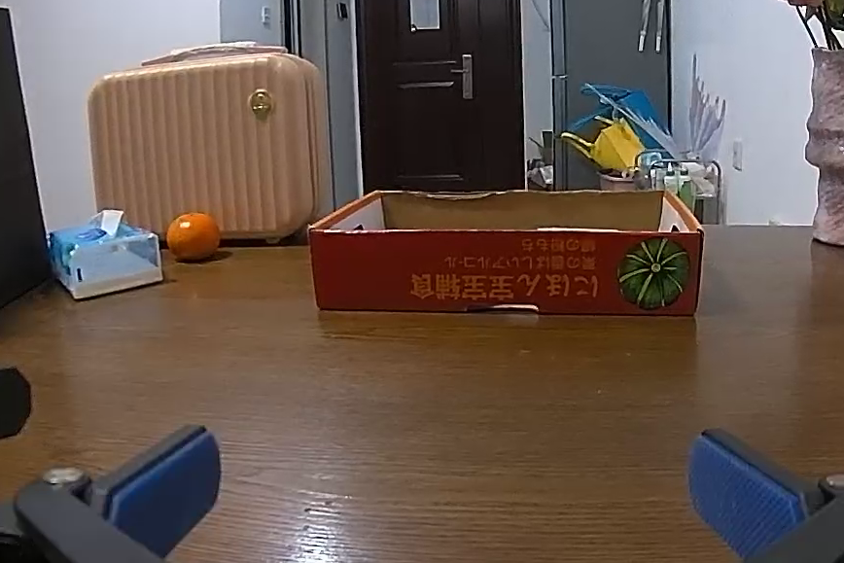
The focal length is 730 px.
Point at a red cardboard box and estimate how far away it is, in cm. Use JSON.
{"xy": [592, 252], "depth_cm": 57.2}
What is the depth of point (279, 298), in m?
0.67
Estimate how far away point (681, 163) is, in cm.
230.2
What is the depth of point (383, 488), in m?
0.34
